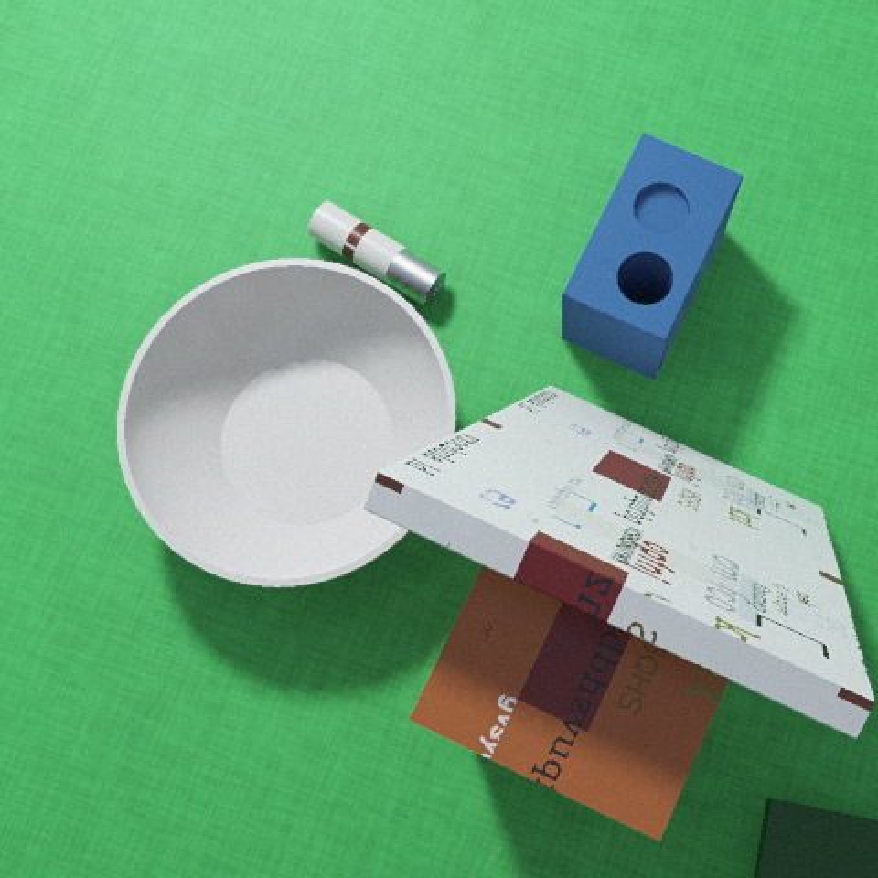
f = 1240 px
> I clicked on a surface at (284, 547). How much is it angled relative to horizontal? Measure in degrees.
46
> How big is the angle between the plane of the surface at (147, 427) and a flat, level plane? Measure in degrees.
63
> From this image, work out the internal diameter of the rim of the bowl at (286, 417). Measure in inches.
5.3
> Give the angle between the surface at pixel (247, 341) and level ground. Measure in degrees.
46
